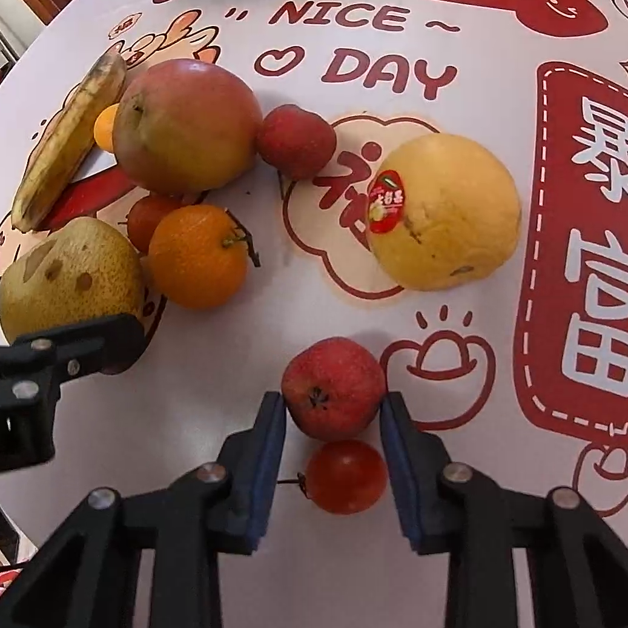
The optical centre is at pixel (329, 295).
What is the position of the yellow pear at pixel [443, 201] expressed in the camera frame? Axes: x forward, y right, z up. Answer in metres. (0.099, 0.032, 0.029)
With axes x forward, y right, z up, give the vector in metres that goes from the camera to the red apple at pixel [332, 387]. (0.109, 0.000, -0.024)
